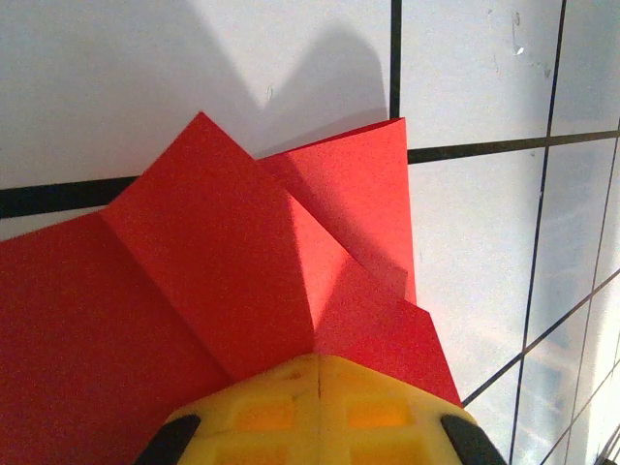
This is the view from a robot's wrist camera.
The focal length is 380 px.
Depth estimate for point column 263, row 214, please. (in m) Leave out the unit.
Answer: 0.076
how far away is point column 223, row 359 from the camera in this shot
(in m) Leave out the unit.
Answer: 0.076
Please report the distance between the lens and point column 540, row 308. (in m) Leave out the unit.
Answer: 0.189
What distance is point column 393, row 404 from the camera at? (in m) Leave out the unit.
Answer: 0.070
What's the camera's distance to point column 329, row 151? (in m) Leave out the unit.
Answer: 0.084
